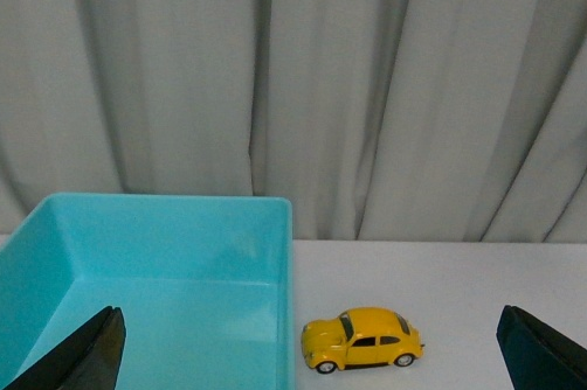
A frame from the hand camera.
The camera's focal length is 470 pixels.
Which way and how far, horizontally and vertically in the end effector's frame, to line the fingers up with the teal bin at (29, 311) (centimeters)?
It's 21.6 cm left and 21.5 cm down.

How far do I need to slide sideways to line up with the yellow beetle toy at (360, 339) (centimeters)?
Something like 7.4 cm right.

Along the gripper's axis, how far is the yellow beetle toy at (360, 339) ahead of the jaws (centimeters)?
Roughly 20.4 cm ahead of the tips.

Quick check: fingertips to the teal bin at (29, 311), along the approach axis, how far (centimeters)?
Looks like 23.8 cm.

